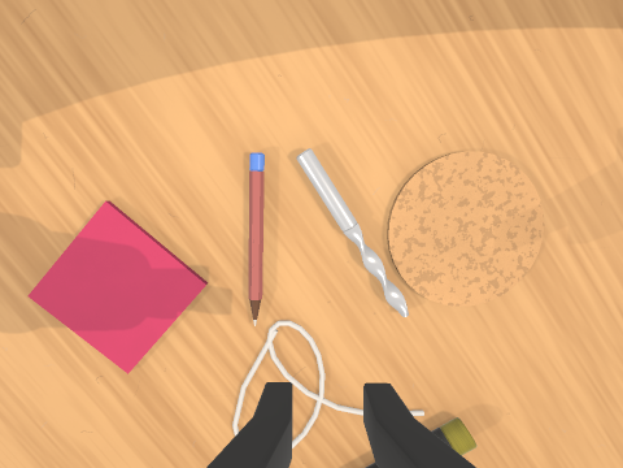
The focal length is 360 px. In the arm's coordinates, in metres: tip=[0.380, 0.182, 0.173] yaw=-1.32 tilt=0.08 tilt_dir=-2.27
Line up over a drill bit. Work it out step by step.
Drill bit: at (349, 226)
Where the gripper would land: (309, 311)
Gap right in the picture: about 0.022 m
Gap up in the picture: about 0.053 m
Picture right, in the arm's axes = (cos(yaw), sin(yaw)) = (cos(-1.32), sin(-1.32)) = (0.248, -0.969)
Picture up, in the arm's axes = (-sin(yaw), cos(yaw)) = (0.969, 0.248)
Move = gap right * picture right + gap up * picture up = 0.022 * (0.248, -0.969) + 0.053 * (0.969, 0.248) = (0.057, -0.008) m
Goal = tip + move = (0.380, 0.182) + (0.057, -0.008) = (0.437, 0.174) m
Length of the move = sqrt(0.057^2 + (-0.008)^2) = 0.058 m
Already lined up (within 0.02 m)? 0.058 >= 0.02, so no
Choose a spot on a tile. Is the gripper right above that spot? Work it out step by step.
Tile: at (117, 287)
Where the gripper would land: (309, 311)
Gap right in the picture: about -0.113 m
Gap up in the picture: about 0.018 m
Picture right, in the arm's axes = (cos(yaw), sin(yaw)) = (cos(-1.32), sin(-1.32)) = (0.248, -0.969)
Picture up, in the arm's axes = (-sin(yaw), cos(yaw)) = (0.969, 0.248)
Move = gap right * picture right + gap up * picture up = -0.113 * (0.248, -0.969) + 0.018 * (0.969, 0.248) = (-0.011, 0.114) m
Goal = tip + move = (0.380, 0.182) + (-0.011, 0.114) = (0.369, 0.296) m
Length of the move = sqrt((-0.011)^2 + 0.114^2) = 0.115 m
Lined up (within 0.02 m)? 0.115 >= 0.02, so no
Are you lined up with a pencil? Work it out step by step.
Pencil: at (256, 232)
Where the gripper would land: (309, 311)
Gap right in the picture: about -0.031 m
Gap up in the picture: about 0.050 m
Picture right, in the arm's axes = (cos(yaw), sin(yaw)) = (cos(-1.32), sin(-1.32)) = (0.248, -0.969)
Picture up, in the arm's axes = (-sin(yaw), cos(yaw)) = (0.969, 0.248)
Move = gap right * picture right + gap up * picture up = -0.031 * (0.248, -0.969) + 0.050 * (0.969, 0.248) = (0.041, 0.042) m
Goal = tip + move = (0.380, 0.182) + (0.041, 0.042) = (0.421, 0.224) m
Length of the move = sqrt(0.041^2 + 0.042^2) = 0.059 m
Lined up (within 0.02 m)? 0.059 >= 0.02, so no
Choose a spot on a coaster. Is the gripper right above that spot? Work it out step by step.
Coaster: at (465, 228)
Where the gripper would land: (309, 311)
Gap right in the picture: about 0.091 m
Gap up in the picture: about 0.051 m
Picture right, in the arm's axes = (cos(yaw), sin(yaw)) = (cos(-1.32), sin(-1.32)) = (0.248, -0.969)
Picture up, in the arm's axes = (-sin(yaw), cos(yaw)) = (0.969, 0.248)
Move = gap right * picture right + gap up * picture up = 0.091 * (0.248, -0.969) + 0.051 * (0.969, 0.248) = (0.072, -0.076) m
Goal = tip + move = (0.380, 0.182) + (0.072, -0.076) = (0.452, 0.106) m
Length of the move = sqrt(0.072^2 + (-0.076)^2) = 0.105 m
Lined up (within 0.02 m)? 0.105 >= 0.02, so no
